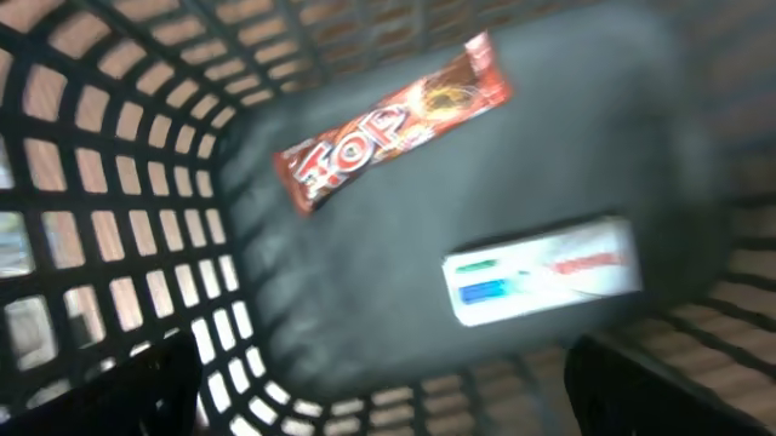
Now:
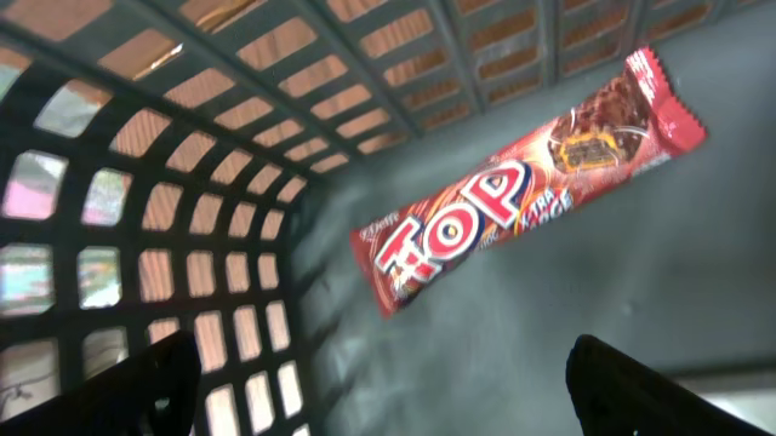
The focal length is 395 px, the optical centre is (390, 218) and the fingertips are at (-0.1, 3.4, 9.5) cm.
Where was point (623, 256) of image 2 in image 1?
[461, 169]
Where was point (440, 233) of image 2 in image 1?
[345, 153]
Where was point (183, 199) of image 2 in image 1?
[143, 119]
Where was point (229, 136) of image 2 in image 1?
[188, 70]
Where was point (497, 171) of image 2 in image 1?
[385, 111]
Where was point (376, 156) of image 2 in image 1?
[293, 96]
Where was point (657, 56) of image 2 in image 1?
[491, 40]
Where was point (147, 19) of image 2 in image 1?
out of view
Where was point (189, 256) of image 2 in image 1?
[152, 164]
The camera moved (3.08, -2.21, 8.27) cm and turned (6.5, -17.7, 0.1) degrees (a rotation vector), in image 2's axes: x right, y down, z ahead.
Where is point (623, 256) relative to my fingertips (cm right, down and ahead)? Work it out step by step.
Match in image 1: (461, 169)
Lens distortion: small
Without the rotation = (461, 169) rotated by (-6.5, 17.7, -0.1) degrees = (598, 211)
Shift in y = 211 - 256 = -45 px
Pixels from centre = 211 - 218 = -7 px
Depth = (focal length * move down - pixels from centre * move ahead) / shift = (395 * (-2.21) - (-7) * 8.27) / (-45) = (-872.95 - (-57.89)) / (-45) = -815.06 / (-45) = 18.1 cm
Right of the camera = (x - centre x) * depth / focal length = (623 - 390) * 18.1 / 395 = 10.7 cm
Down from the camera = (y - centre y) * depth / focal length = (256 - 218) * 18.1 / 395 = 1.7 cm
Offset = (right, down, depth) - fingertips = (10.7, 1.7, 18.1) - (-0.1, 3.4, 9.5) = (10.8, -1.7, 8.6) cm
Is that point where the fingertips would close? no
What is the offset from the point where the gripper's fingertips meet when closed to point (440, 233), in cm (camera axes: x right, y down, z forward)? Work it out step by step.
Match in image 1: (345, 153)
Lens distortion: small
Without the rotation = (345, 153) rotated by (-6.5, 17.7, -0.1) degrees = (468, 198)
Shift in y = 198 - 233 = -35 px
Pixels from centre = 198 - 218 = -20 px
Depth = (focal length * move down - pixels from centre * move ahead) / shift = (395 * (-2.21) - (-20) * 8.27) / (-35) = (-872.95 - (-165.4)) / (-35) = -707.55 / (-35) = 20.2 cm
Right of the camera = (x - centre x) * depth / focal length = (440 - 390) * 20.2 / 395 = 2.6 cm
Down from the camera = (y - centre y) * depth / focal length = (233 - 218) * 20.2 / 395 = 0.8 cm
Offset = (right, down, depth) - fingertips = (2.6, 0.8, 20.2) - (-0.1, 3.4, 9.5) = (2.7, -2.6, 10.7) cm
Is that point where the fingertips would close? no
